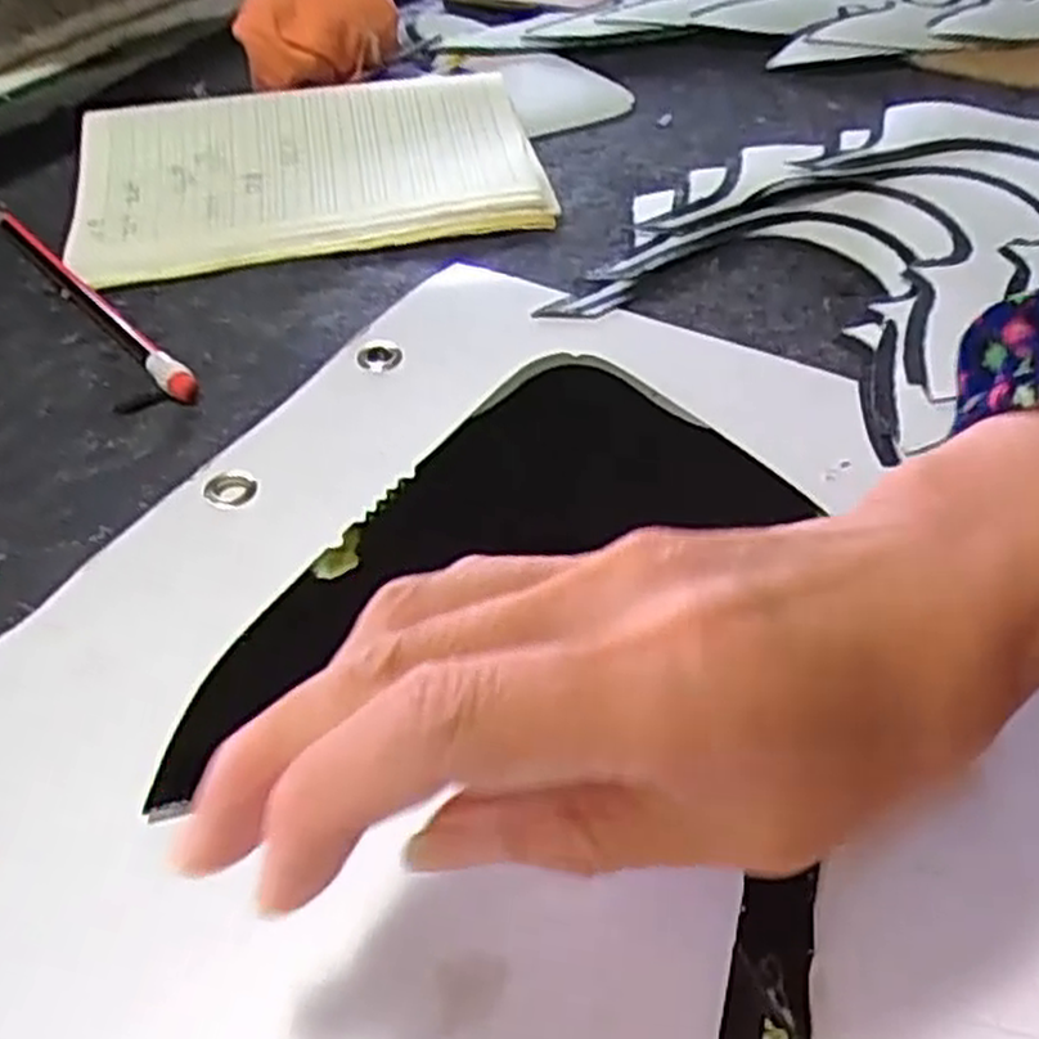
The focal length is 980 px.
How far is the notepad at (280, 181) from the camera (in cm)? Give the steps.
Endpoints: (62, 251), (551, 184)
Real size ~ 23.4 cm
Size in the image = sqrt((551 - 62)**2 + (251 - 184)**2) = 494 px
Depth = focal length * real size / size in the image = 980 * 23.4 / 494 = 46.4 cm
